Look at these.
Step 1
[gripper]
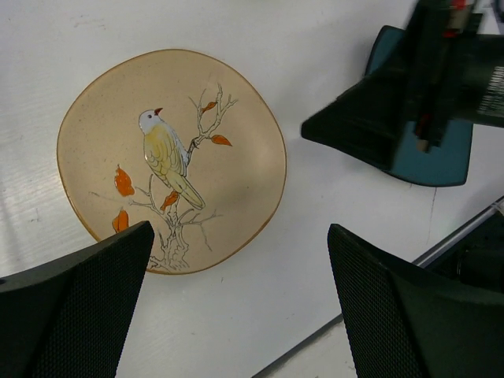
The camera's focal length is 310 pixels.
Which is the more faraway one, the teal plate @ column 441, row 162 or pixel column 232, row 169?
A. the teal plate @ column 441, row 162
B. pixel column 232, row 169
A.

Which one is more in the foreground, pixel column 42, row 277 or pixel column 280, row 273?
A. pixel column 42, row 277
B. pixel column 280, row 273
A.

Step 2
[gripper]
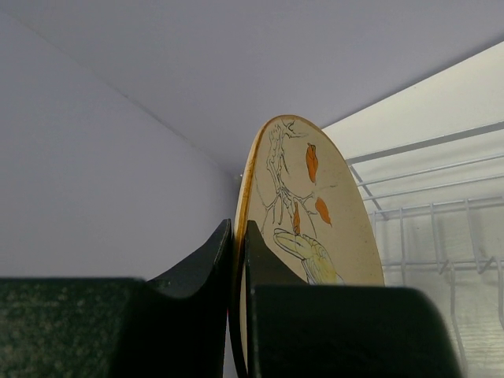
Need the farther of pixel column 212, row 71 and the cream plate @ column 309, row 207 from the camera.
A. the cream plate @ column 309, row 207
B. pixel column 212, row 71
B.

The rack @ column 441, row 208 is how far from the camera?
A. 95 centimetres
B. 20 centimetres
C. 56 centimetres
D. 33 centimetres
D.

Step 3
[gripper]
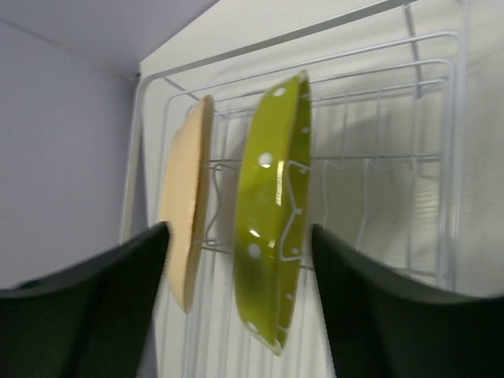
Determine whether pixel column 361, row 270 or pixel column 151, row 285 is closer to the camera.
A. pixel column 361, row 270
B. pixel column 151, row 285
A.

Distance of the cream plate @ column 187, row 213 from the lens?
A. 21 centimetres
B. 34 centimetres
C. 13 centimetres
A.

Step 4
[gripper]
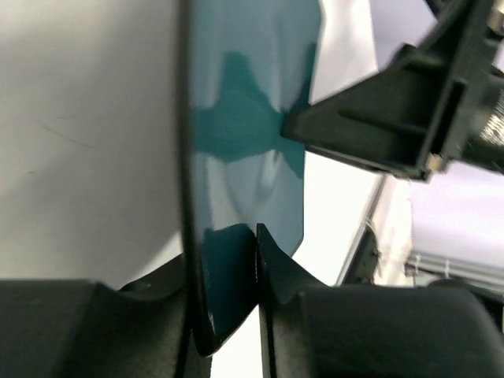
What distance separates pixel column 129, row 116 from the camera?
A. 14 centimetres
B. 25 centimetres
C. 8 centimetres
A.

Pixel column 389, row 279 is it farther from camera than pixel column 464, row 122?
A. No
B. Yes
B.

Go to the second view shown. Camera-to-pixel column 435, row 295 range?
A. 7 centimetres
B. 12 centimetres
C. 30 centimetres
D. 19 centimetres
C.

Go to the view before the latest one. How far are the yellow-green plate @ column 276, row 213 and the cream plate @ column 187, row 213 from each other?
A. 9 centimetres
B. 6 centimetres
A.

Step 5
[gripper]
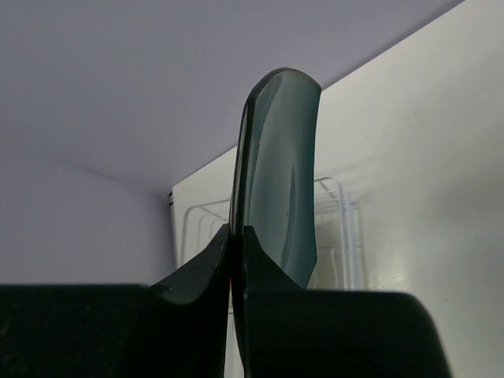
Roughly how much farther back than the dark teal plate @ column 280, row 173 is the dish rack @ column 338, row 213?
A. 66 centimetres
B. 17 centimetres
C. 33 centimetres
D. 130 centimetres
C.

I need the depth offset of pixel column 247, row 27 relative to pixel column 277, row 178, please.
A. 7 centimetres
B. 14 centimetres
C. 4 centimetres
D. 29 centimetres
D.

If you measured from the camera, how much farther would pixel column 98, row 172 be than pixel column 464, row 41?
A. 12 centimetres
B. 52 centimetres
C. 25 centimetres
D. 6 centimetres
C.

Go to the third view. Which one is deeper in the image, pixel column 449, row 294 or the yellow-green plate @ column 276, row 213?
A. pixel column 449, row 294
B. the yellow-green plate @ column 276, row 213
B.

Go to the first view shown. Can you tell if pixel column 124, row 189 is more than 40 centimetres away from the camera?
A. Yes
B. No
B.

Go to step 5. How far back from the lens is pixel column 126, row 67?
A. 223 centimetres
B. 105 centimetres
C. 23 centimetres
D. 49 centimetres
D.

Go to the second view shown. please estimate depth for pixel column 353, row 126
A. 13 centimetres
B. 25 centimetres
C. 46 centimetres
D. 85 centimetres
C.

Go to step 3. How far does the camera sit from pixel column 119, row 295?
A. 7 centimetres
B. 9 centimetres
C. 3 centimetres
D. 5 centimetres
B.

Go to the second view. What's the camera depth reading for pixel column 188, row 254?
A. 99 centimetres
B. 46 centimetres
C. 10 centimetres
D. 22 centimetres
B.

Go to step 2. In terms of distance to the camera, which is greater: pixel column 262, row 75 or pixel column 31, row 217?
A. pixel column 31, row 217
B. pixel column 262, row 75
B.

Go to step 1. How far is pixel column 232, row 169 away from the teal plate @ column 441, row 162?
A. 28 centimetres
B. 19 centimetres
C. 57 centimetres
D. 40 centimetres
A.

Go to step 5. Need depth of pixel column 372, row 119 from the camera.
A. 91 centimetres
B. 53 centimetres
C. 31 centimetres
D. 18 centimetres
B.

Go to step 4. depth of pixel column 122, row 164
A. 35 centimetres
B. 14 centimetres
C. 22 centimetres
B.

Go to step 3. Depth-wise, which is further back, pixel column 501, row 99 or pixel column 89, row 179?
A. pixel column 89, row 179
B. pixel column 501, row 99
A.

